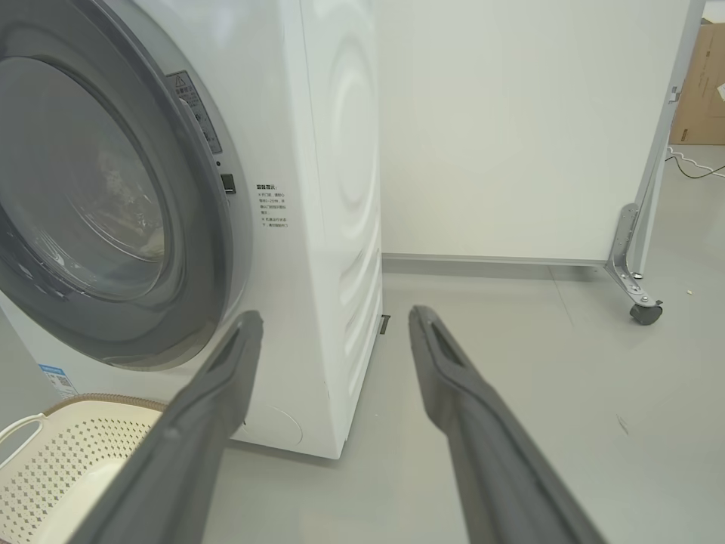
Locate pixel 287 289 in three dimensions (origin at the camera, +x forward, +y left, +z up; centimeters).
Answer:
(43.2, 8.7, -2.1)

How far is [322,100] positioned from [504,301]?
78.0 cm

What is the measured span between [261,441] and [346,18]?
2.036 ft

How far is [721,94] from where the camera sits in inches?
89.94

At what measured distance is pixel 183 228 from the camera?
0.371m

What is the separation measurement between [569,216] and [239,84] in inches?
36.31

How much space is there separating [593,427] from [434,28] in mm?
843

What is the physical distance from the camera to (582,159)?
923 mm

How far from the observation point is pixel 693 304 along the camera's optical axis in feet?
3.143

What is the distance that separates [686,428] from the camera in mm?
650

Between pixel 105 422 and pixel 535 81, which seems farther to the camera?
pixel 535 81

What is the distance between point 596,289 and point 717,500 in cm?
57.6

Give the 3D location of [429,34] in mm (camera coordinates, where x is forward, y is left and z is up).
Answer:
(826, -146, 520)

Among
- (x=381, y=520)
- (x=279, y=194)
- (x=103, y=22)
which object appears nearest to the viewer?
(x=103, y=22)

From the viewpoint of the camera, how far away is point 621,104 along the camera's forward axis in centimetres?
85.5

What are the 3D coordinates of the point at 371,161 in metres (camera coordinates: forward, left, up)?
(0.633, -0.015, 0.185)

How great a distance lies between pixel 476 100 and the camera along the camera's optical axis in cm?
88.6

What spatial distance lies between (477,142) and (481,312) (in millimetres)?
418

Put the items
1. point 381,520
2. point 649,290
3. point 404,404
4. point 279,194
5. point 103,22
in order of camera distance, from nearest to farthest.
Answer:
point 103,22, point 279,194, point 381,520, point 404,404, point 649,290

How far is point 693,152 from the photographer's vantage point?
2.220m

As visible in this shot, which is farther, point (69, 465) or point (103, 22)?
point (69, 465)

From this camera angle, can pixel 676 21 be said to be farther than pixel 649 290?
No

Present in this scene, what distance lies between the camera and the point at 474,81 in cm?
86.6
